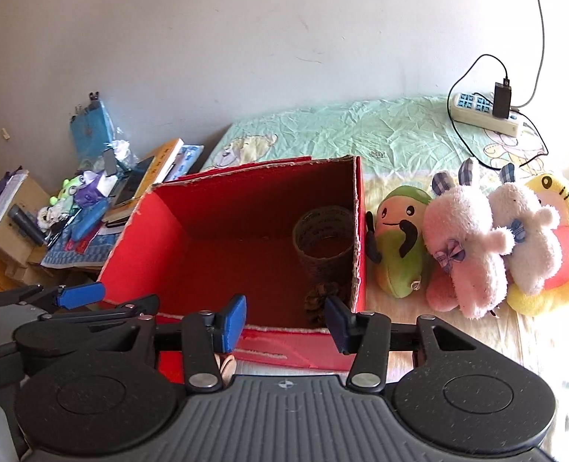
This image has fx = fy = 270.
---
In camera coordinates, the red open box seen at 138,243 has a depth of 34 centimetres.
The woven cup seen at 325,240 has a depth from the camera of 37 centimetres.
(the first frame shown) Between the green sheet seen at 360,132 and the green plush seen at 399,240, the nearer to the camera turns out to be the green plush.
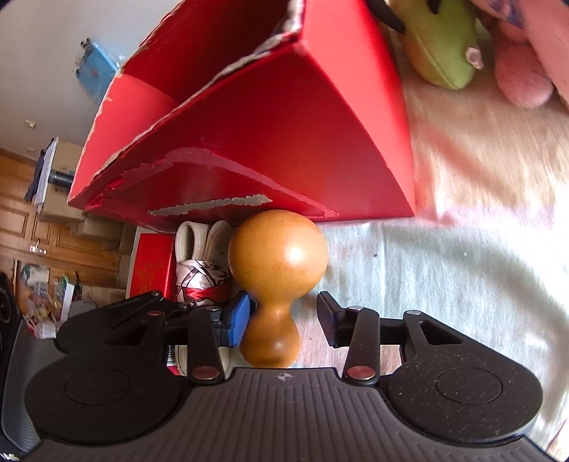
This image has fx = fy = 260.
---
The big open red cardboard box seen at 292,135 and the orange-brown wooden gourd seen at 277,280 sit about 7 centimetres from each other.
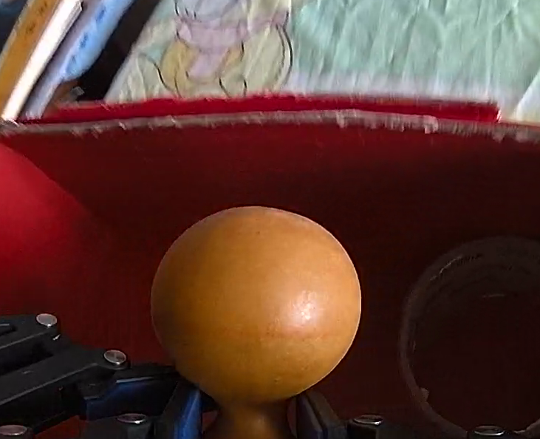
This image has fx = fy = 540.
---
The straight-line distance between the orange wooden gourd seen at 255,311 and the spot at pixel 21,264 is 21 centimetres.
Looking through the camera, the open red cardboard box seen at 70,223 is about 31 centimetres away.
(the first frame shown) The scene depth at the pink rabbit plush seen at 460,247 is 21 centimetres.
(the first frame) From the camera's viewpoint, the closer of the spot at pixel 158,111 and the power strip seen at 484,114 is the power strip seen at 484,114.
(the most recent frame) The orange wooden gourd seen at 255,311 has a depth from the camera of 11 centimetres.
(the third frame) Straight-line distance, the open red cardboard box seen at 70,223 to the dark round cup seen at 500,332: 24 centimetres.
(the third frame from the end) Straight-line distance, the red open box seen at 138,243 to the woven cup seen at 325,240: 26 centimetres.
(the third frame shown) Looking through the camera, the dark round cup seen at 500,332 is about 24 centimetres away.
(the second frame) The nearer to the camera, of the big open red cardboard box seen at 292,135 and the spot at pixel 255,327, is the big open red cardboard box seen at 292,135.
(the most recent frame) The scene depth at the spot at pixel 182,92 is 40 centimetres.
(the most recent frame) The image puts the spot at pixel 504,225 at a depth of 20 centimetres.
